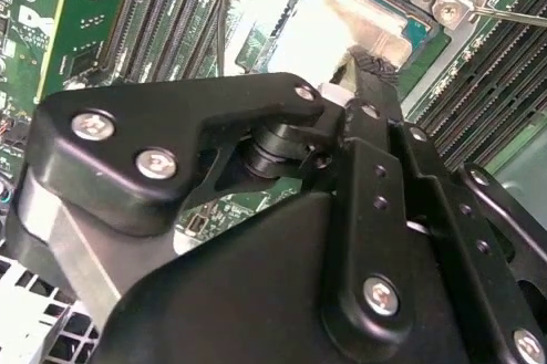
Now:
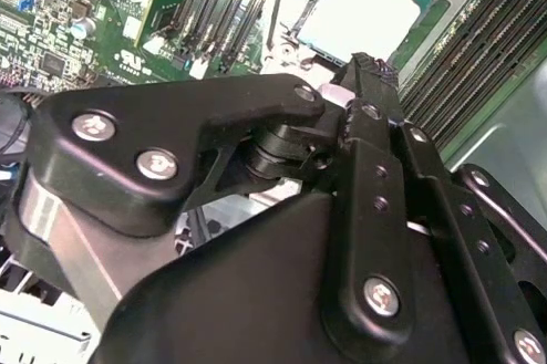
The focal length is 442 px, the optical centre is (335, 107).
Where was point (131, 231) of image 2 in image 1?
on the gripper
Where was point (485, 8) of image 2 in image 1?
[496, 45]
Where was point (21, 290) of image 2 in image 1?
out of view
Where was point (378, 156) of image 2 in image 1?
on the gripper
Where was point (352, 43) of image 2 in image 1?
hidden
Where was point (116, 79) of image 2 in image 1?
hidden
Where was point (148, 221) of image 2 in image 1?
on the gripper
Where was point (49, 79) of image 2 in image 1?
out of view
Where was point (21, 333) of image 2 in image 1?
out of view
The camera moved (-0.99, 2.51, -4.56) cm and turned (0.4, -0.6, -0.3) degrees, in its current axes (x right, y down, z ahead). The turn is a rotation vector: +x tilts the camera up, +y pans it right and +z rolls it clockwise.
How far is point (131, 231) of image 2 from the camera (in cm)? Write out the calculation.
Same point in image 1: it moves with the camera, so can't triangulate
Depth ≈ 6.6 cm
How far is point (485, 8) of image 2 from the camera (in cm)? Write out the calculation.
Same point in image 1: (496, 45)
Lens distortion: small
Without the rotation = (496, 45) rotated by (-0.4, 0.6, 0.3) degrees = (501, 49)
Disparity in y = 49 − 8 = 41 px
Pixels from centre = 49 − 107 = -58 px
Depth = (focal length × move down − pixels from centre × move ahead) / disparity = (442 × 2.51 − (-58) × (-4.56)) / 41 = (1109.42 − 264.48) / 41 = 844.94 / 41 = 20.6 cm
